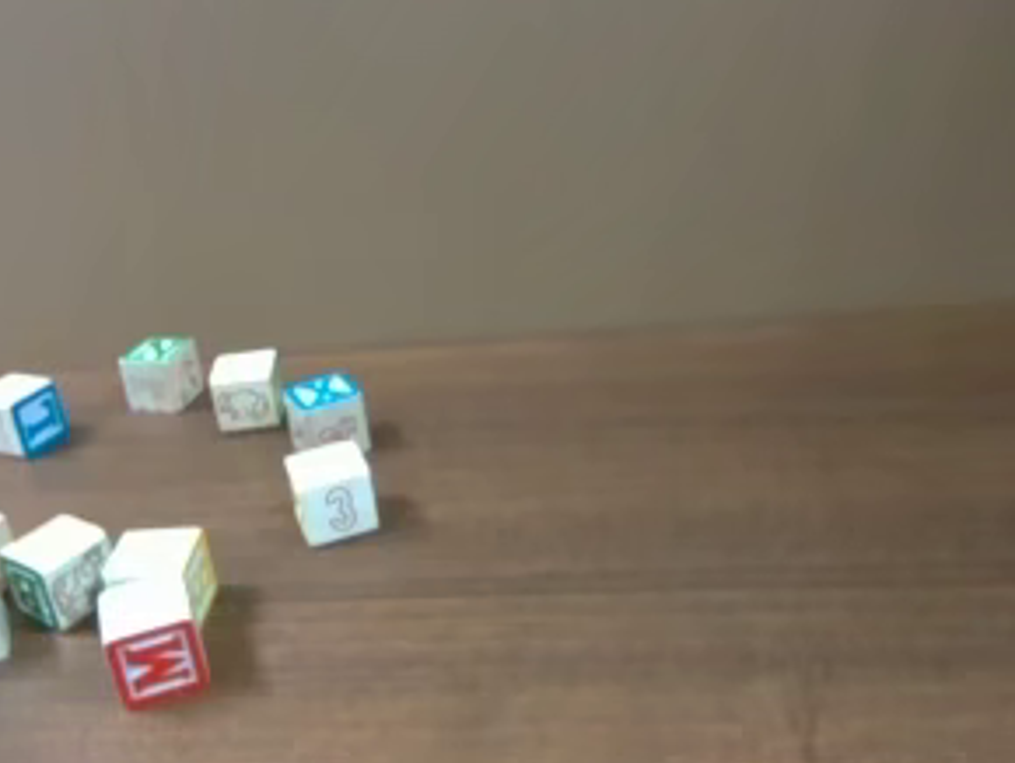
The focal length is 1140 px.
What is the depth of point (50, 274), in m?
0.634
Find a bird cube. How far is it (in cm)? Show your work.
Position in the image: (334, 498)
Endpoints: (322, 446), (343, 538)
Size in pixels = sqrt((343 - 322)^2 + (538 - 446)^2) = 94 px
True size: about 3.9 cm
Depth = focal length * true size / size in pixels = 1140 * 3.9 / 94 = 47.3 cm
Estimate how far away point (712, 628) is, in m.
0.394
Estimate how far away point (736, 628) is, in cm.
39.2
